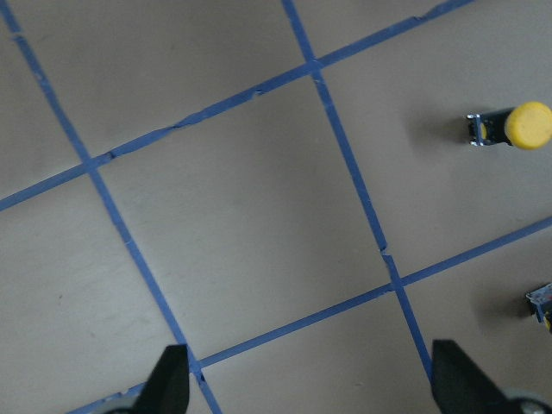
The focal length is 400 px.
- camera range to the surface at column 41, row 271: 43cm.
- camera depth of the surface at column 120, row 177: 42cm.
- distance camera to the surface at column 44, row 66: 39cm.
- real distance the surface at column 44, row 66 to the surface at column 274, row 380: 42cm.
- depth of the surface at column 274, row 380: 47cm.
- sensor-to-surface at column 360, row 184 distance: 43cm.
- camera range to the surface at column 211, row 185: 42cm.
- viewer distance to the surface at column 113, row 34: 39cm.
